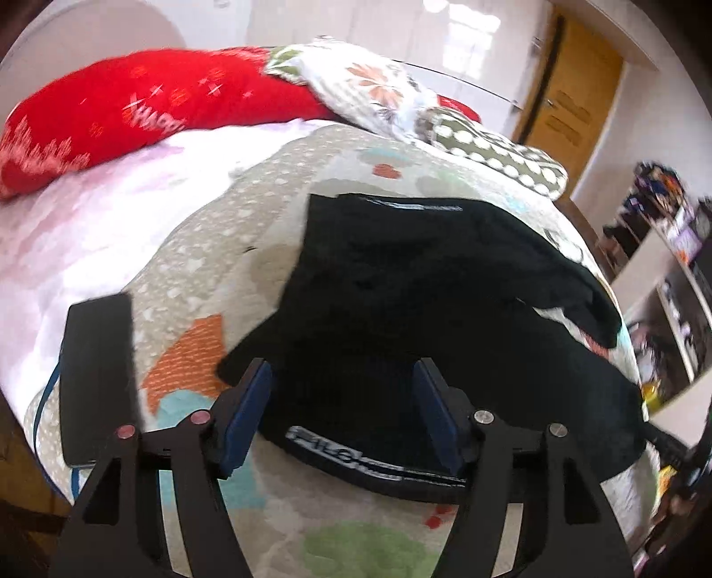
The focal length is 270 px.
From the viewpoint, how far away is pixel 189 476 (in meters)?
0.048

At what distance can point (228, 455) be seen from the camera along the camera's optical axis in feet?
0.203

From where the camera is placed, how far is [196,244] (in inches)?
10.13

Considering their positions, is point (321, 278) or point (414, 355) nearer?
point (414, 355)

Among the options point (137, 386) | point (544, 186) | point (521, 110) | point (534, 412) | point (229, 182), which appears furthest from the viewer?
point (521, 110)

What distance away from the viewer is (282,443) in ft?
0.487

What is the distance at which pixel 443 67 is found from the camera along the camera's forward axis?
4.466ft

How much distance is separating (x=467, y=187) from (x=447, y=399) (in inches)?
18.52

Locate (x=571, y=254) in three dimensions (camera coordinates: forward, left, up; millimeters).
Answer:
(374, -424, 67)

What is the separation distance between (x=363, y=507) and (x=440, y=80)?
221.2cm

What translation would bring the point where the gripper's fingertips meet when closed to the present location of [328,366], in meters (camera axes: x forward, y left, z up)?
(0.052, 0.009, -0.017)

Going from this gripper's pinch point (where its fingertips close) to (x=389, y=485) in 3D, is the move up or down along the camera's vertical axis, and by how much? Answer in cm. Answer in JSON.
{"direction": "down", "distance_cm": 8.5}

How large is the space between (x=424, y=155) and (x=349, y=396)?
0.545m

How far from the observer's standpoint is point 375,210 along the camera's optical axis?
1.071 ft

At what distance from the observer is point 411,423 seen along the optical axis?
164 mm

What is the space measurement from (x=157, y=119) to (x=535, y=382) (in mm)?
729

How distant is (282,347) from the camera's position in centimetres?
18.7

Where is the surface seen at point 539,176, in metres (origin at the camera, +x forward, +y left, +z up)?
(0.527, -0.508, 0.294)

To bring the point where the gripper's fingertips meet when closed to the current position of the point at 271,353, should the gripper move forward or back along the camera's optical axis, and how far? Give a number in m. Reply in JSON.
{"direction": "forward", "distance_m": 0.052}

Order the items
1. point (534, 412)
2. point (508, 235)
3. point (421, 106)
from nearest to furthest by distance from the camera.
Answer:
point (534, 412) → point (508, 235) → point (421, 106)

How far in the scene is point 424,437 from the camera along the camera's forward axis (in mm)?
159

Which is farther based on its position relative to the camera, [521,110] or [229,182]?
[521,110]

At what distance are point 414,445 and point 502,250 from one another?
25.0 cm

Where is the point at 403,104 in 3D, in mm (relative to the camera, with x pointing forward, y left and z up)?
(591, -163, 493)

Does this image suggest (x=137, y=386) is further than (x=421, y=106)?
No

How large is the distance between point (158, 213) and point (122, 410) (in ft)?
0.830

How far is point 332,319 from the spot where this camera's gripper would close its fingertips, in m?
0.075
